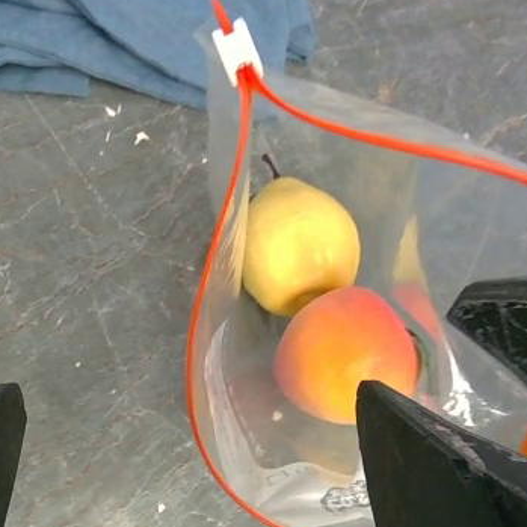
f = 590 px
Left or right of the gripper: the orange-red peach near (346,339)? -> Right, I think.
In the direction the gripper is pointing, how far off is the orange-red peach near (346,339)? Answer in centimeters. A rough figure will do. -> Roughly 10 centimeters ahead of the tips.
